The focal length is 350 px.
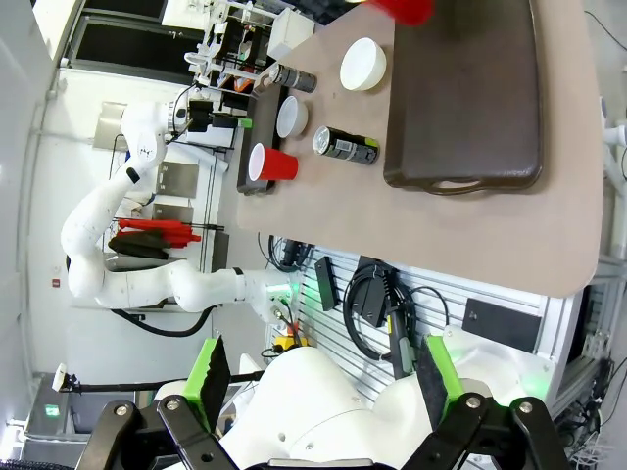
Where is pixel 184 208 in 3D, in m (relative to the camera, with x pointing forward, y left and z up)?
(4.338, 1.659, 0.442)

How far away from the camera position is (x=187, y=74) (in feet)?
13.166

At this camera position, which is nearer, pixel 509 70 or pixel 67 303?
pixel 509 70

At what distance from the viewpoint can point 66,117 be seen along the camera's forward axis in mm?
3400

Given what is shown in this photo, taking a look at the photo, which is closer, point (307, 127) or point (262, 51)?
point (307, 127)

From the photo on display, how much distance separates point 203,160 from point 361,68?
409.0cm

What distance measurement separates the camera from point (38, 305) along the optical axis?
11.384 feet

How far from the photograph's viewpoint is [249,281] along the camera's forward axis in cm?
113.7

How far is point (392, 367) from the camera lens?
769 mm

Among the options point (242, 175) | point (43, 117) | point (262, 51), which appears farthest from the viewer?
point (43, 117)

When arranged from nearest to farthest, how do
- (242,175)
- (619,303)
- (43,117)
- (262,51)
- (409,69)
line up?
(409,69) < (619,303) < (242,175) < (262,51) < (43,117)

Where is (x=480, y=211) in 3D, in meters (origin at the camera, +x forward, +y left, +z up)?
(0.456, -0.231, 0.044)

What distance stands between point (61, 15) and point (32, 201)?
2353mm

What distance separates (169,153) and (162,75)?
1.023 m

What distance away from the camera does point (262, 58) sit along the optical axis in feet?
9.694

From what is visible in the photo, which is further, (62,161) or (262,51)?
(62,161)

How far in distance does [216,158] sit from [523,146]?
14.515 feet

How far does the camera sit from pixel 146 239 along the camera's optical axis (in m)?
3.896

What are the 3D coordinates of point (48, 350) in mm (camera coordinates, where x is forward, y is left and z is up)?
(3552, 3457, -1398)

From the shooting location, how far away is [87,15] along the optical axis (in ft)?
10.537

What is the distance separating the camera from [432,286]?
699 mm

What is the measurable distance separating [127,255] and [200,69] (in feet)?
7.551

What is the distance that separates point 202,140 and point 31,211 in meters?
2.366
